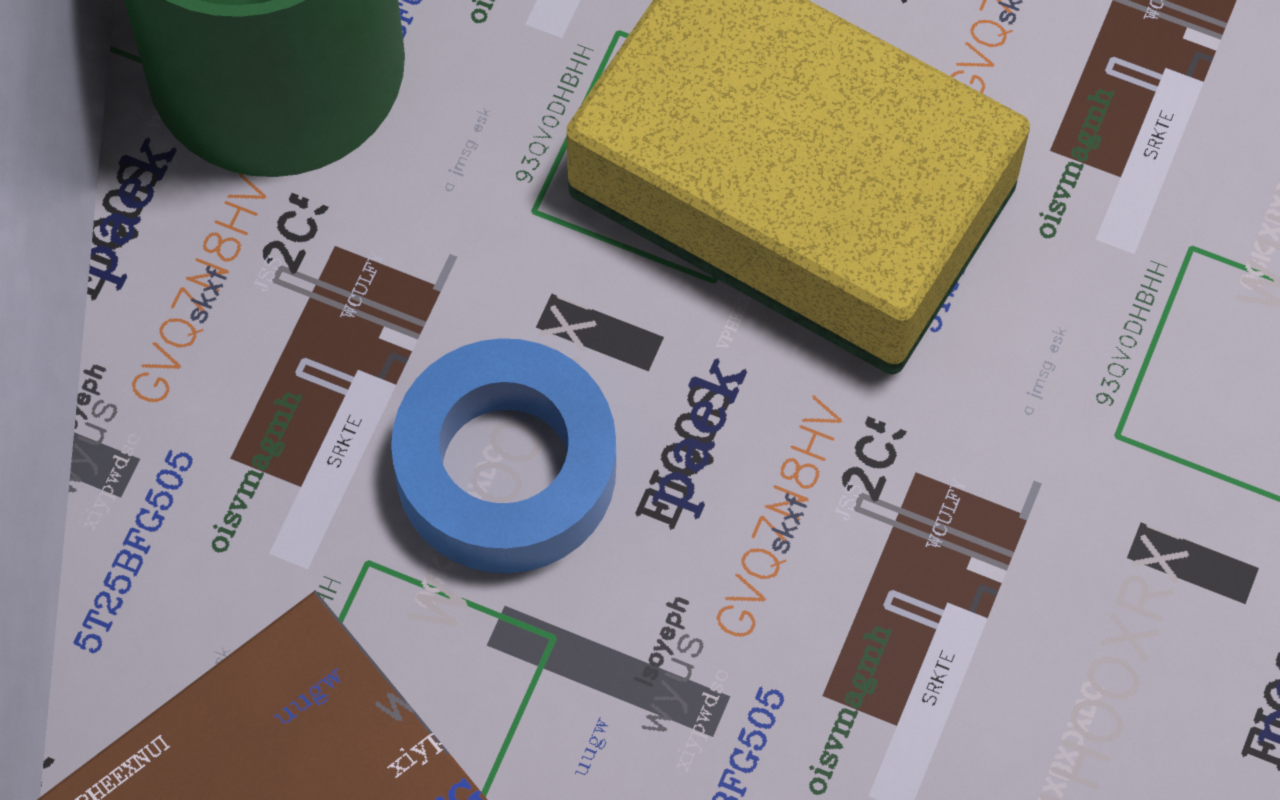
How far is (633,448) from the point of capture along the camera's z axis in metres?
0.90

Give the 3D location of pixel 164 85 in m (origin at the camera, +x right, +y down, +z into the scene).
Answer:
(-0.120, -0.079, 0.900)

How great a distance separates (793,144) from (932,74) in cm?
4.0

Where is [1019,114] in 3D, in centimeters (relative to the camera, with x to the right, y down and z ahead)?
(9.5, -7.1, 89.3)

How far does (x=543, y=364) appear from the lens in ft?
2.91

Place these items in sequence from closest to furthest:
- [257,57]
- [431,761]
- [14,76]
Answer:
[431,761]
[14,76]
[257,57]

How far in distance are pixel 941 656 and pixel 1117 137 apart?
5.92 inches

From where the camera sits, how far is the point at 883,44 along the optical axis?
2.949 feet

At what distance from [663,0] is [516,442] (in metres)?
0.12

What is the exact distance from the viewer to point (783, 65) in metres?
0.90

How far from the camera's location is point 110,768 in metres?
0.67

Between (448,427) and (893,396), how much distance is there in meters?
0.11

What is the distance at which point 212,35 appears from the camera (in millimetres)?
855

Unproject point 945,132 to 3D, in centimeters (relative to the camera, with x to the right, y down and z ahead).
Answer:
(7.6, -6.7, 89.0)

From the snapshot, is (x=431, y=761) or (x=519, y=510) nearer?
(x=431, y=761)

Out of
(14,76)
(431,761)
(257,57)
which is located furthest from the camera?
(257,57)

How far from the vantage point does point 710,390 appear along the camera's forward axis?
2.971ft

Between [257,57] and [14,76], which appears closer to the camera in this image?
[14,76]

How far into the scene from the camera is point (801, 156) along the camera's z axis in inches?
34.93

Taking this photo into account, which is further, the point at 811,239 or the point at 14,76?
the point at 811,239

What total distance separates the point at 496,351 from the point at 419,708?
9.1 cm

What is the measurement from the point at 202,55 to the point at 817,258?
0.518 feet

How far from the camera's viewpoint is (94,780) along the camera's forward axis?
2.182ft
